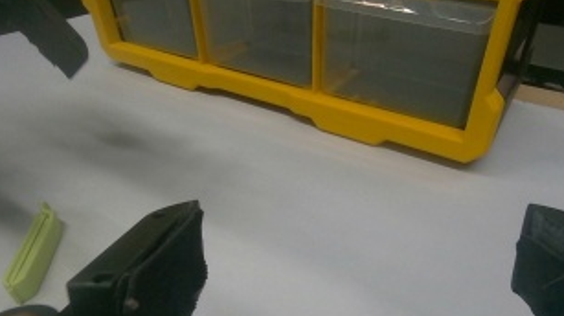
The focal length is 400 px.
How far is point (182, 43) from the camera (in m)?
0.368
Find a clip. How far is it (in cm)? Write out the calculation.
Pixel: (35, 250)
Endpoints: (20, 247), (49, 261)
Size in the image = sqrt((49 - 20)^2 + (261 - 247)^2) = 32 px
Real size: about 1.6 cm
Distance from the camera = focal length * real size / size in the image = 400 * 1.6 / 32 = 20.0 cm
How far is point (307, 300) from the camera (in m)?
0.194
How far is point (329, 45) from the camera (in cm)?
29.1
